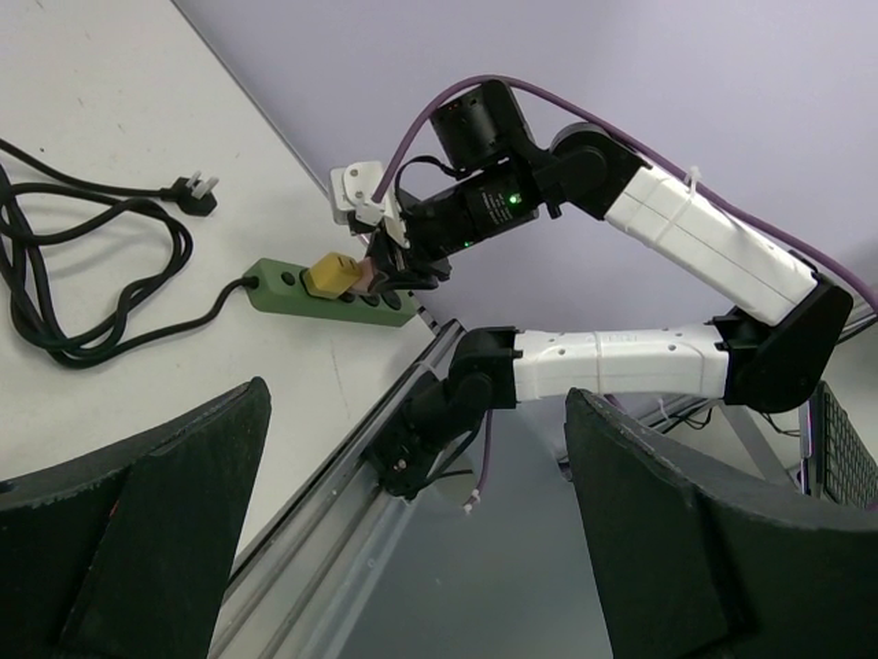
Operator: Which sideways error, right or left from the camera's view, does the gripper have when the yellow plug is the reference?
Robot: Right.
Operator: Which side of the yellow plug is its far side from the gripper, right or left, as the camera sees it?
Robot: Left.
